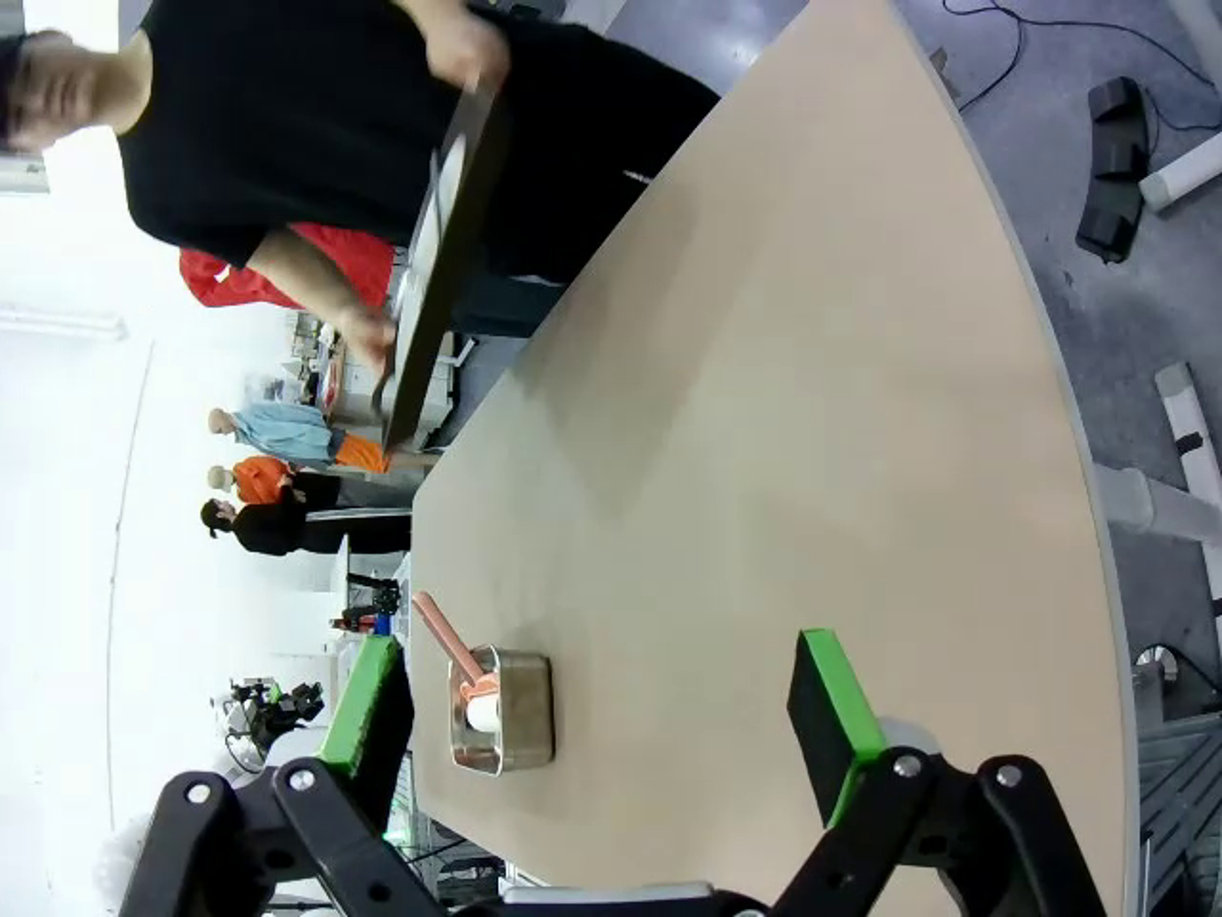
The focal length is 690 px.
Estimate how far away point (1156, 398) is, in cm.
79.3
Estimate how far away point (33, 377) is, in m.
3.54
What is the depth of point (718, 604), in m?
0.42
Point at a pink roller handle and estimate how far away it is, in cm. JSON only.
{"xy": [422, 600], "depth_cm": 67.8}
